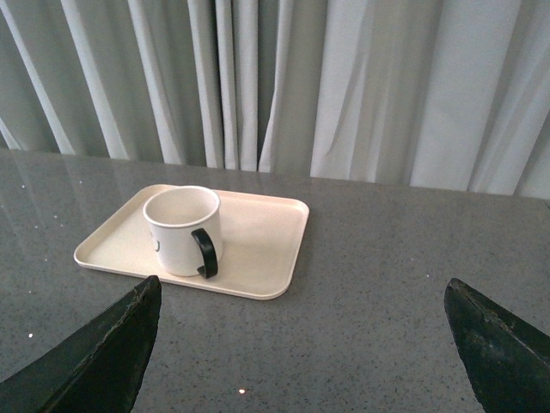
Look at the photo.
Looking through the camera, the spot at (137, 256) is about 48.5cm away.
As far as I can tell, the spot at (324, 147) is 64.6cm from the camera.
The spot at (164, 213) appears at a camera distance of 46.2cm.
In this image, the depth of the spot at (163, 288) is roughly 43.4cm.
Of the spot at (76, 235) and the spot at (260, 327), the more distant from the viewpoint is the spot at (76, 235).
